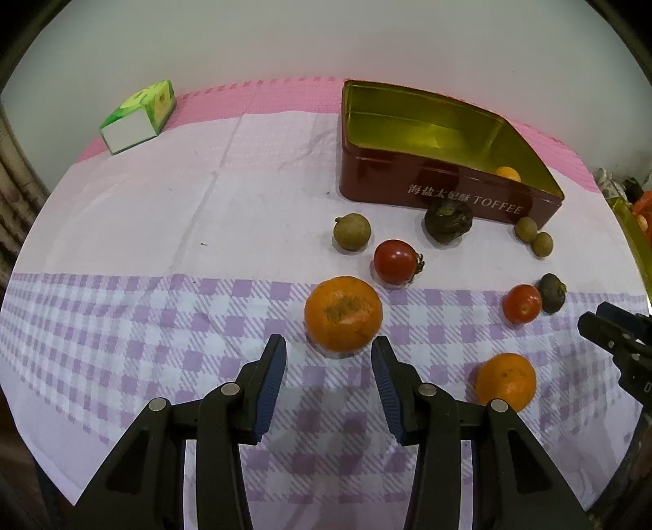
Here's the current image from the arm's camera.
**From the camera's view, to catch the dark wrinkled fruit @ 448,218 before it topples sideways into the large orange @ 343,313, put the support on its right or left side?**
Left

**If the gripper drifted off the large orange @ 343,313 and ended up over the dark wrinkled fruit @ 448,218, which way did it drift, left or right?**
Right

